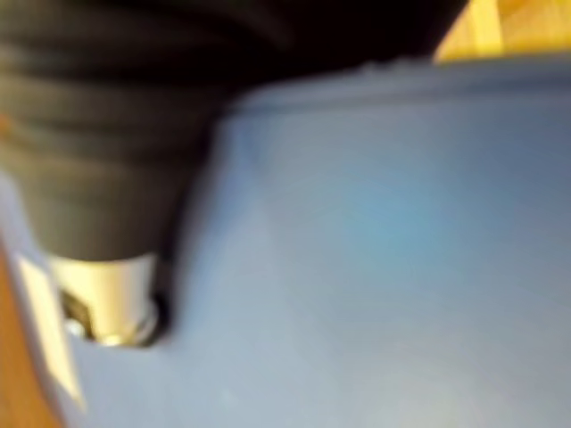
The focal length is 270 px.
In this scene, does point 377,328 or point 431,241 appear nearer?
point 431,241

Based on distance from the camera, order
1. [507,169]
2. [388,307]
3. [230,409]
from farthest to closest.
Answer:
[230,409] → [388,307] → [507,169]

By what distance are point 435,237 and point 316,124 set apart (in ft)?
0.225

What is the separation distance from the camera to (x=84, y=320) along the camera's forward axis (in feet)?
0.607

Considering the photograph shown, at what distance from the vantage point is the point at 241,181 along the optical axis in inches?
5.85

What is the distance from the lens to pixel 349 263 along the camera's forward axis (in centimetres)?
12.8

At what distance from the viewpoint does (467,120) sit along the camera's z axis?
92 mm

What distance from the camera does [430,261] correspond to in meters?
0.109

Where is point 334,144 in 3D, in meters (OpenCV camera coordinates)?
(0.024, -0.035, 0.118)

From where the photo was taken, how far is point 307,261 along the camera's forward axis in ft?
0.459

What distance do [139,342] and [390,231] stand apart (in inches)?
7.79

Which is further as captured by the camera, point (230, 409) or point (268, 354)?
point (230, 409)

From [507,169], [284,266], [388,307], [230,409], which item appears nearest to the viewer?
[507,169]

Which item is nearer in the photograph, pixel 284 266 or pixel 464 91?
pixel 464 91

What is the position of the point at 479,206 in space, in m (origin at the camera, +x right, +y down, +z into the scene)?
(0.072, -0.006, 0.096)

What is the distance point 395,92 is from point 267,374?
173 mm

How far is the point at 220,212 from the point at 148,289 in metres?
0.085

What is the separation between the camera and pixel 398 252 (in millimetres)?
115

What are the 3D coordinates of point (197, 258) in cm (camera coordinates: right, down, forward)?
(-5.5, 2.3, 18.4)

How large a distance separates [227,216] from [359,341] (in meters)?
0.099

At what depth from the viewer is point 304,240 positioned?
0.138m

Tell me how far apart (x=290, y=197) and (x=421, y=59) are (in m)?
0.078

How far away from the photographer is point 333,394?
15.1 centimetres
